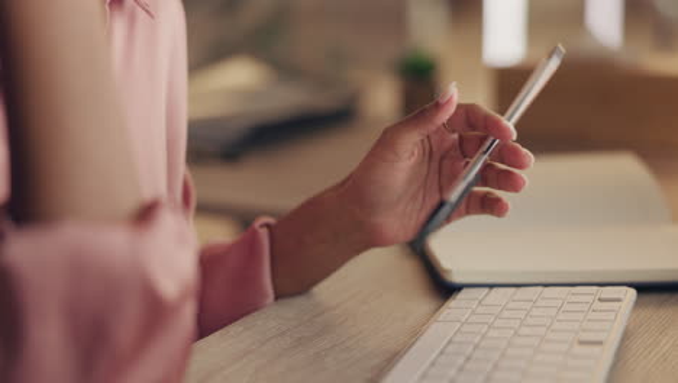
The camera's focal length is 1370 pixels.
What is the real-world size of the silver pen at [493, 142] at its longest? 13.5 cm
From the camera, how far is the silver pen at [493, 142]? 78.4 cm
